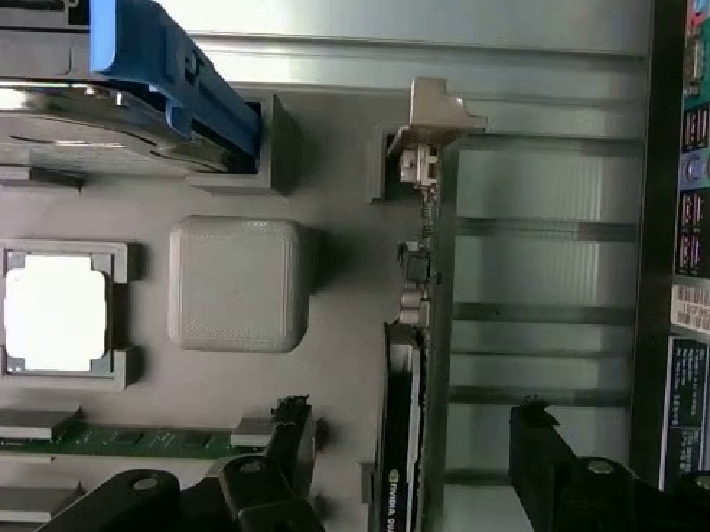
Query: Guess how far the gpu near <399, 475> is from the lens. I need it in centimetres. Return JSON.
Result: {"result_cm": 18.8}
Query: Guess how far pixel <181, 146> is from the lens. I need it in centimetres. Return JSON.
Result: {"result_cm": 17.2}
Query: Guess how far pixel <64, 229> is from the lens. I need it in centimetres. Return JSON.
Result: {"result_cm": 26.1}
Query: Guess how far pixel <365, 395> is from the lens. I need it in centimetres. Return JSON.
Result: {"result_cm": 26.4}
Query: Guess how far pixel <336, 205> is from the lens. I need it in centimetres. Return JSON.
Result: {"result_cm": 26.0}
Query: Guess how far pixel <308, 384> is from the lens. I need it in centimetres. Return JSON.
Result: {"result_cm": 26.5}
